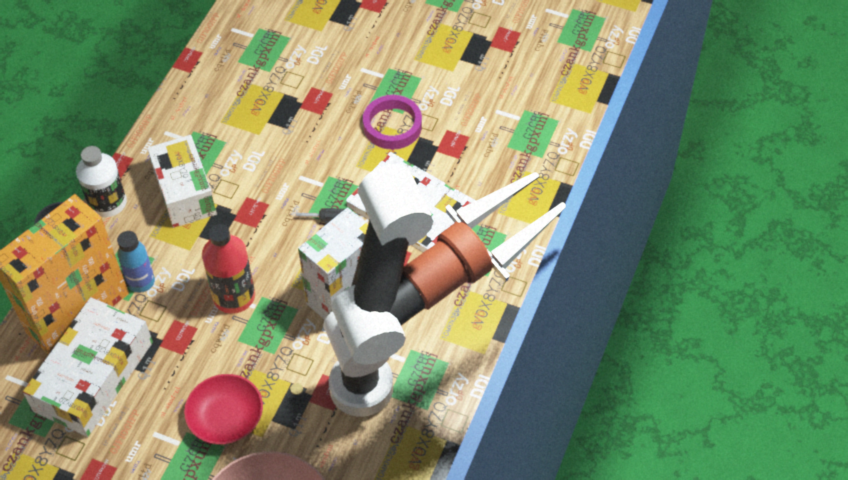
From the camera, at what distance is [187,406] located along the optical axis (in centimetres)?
202.8

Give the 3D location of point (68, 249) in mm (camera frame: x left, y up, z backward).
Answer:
(501, -13, -1975)

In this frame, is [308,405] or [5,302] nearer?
[308,405]

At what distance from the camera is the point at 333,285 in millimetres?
2032

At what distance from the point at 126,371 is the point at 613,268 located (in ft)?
3.39

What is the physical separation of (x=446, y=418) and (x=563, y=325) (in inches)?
10.75

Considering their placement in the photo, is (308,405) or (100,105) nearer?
(308,405)

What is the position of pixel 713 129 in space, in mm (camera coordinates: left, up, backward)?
(-720, 275, -3487)

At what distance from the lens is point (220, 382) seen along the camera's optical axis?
6.751 ft

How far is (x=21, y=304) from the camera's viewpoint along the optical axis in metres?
2.00

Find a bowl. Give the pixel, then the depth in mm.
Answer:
[223,408], 2047 mm

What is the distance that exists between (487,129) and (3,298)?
1.44 metres

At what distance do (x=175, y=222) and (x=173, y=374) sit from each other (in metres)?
0.27

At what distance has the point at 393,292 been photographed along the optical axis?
173.3 centimetres

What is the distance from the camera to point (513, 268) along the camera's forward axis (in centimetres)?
218.2

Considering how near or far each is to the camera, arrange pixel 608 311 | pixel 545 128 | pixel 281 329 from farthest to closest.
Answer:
pixel 608 311 → pixel 545 128 → pixel 281 329

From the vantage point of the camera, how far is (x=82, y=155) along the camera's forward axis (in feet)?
7.07

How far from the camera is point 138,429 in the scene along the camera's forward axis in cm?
203.4
